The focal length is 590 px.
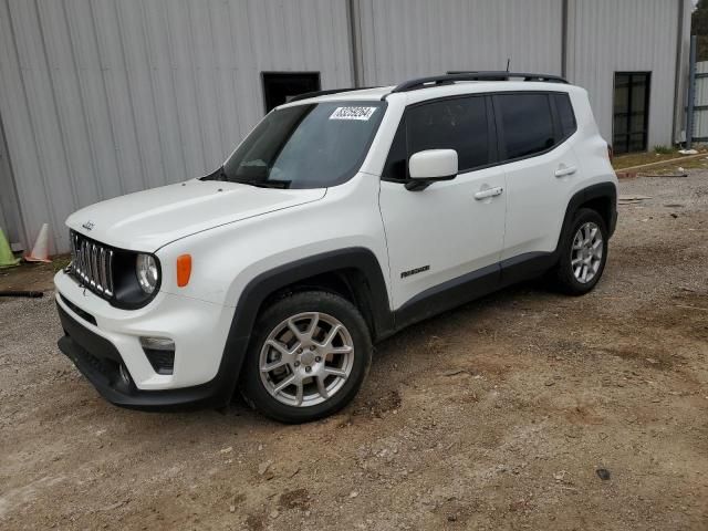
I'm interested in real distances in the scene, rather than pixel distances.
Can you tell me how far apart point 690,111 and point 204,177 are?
1696 cm

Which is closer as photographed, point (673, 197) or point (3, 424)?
point (3, 424)

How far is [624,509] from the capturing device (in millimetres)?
2500

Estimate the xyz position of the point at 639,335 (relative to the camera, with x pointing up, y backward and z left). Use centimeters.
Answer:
(-50, -425, -205)

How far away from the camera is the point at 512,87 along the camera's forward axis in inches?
176

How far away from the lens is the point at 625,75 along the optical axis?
15688 mm

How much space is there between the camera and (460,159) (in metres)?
4.00

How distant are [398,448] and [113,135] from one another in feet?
22.1

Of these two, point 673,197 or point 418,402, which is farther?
point 673,197

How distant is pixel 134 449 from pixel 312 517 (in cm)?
117

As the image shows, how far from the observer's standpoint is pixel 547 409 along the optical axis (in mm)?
3309

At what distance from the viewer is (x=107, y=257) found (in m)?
3.02

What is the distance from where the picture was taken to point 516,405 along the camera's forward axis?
133 inches

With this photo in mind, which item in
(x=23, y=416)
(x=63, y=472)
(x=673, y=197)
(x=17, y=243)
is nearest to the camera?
(x=63, y=472)

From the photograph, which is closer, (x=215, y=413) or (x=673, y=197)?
(x=215, y=413)

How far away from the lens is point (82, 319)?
3.19 m

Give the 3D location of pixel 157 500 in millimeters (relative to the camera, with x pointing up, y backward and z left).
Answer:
(-1093, -2754, 913)

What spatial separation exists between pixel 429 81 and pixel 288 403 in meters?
2.30

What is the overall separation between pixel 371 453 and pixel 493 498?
66 cm

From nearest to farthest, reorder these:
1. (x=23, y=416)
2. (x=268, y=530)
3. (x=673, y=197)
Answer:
(x=268, y=530) → (x=23, y=416) → (x=673, y=197)

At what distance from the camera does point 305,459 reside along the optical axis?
2979mm

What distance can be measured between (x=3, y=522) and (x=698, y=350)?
163 inches

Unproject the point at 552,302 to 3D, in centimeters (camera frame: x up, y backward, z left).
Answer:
(-31, -503, -169)
